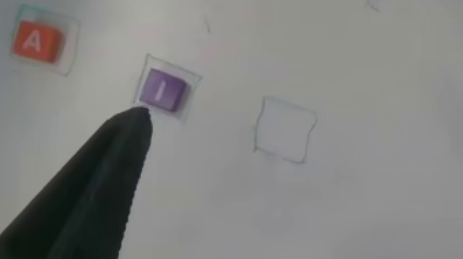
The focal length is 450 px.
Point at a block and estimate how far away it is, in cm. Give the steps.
Location: (38, 37)
Edges: (33, 59), (42, 25)
Size in pixels = √((42 − 33)² + (59 − 25)²) = 35 px
True size ≈ 3.1 cm
Depth = focal length × true size ÷ size in pixels = 450 × 3.1 ÷ 35 = 39.9 cm
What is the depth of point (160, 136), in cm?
39.3
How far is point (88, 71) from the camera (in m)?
0.394
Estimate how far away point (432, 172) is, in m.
0.394
